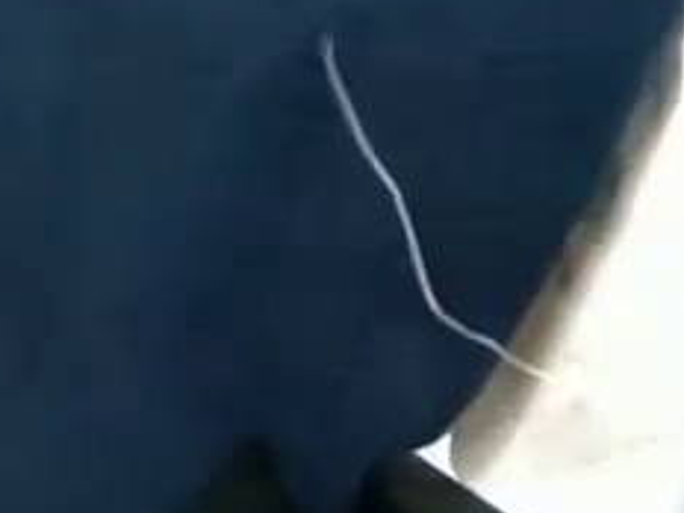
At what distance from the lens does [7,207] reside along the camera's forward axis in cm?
11.3

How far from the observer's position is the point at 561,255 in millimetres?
133

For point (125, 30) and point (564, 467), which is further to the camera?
point (564, 467)

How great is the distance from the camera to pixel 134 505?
11.5 cm

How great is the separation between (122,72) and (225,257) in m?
0.026

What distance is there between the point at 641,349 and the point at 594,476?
0.063 feet

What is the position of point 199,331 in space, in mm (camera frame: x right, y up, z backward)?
(-18, -9, -118)

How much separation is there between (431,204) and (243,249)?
1.00 inches

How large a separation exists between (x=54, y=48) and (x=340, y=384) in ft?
0.178

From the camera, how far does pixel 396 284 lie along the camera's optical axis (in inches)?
4.91

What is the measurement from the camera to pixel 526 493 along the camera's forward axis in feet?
0.444

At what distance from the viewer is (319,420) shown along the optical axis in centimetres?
12.0

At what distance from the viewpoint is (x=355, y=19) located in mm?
122

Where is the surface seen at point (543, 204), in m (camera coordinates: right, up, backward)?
(0.026, 0.007, -0.130)

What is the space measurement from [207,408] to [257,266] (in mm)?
19

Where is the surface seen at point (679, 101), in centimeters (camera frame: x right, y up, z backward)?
(4.6, 2.1, -13.9)

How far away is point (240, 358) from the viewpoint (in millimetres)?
118

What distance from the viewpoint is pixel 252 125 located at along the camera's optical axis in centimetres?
12.0

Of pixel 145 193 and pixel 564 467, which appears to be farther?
pixel 564 467

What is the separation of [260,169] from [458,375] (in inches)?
1.49
